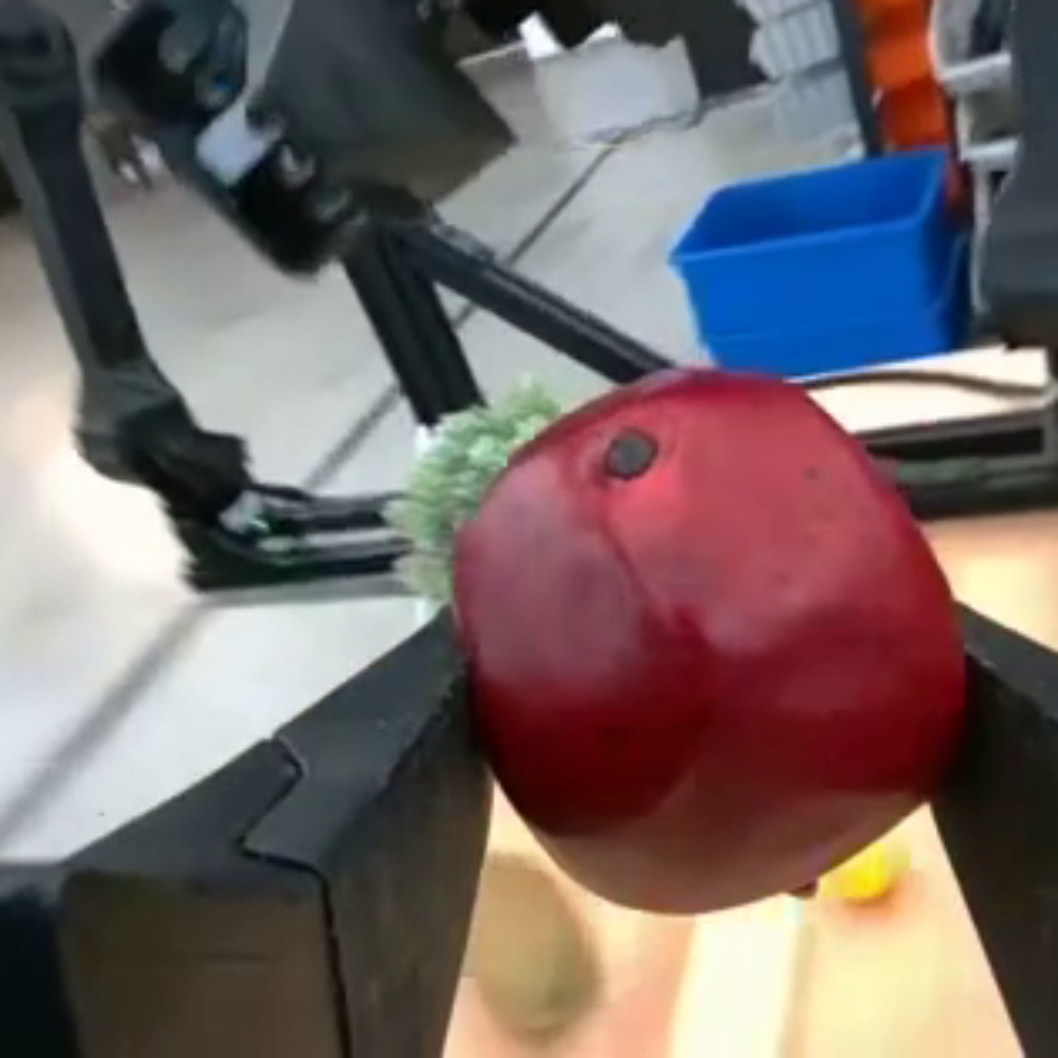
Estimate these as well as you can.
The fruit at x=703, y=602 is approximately 1.5 inches in width.
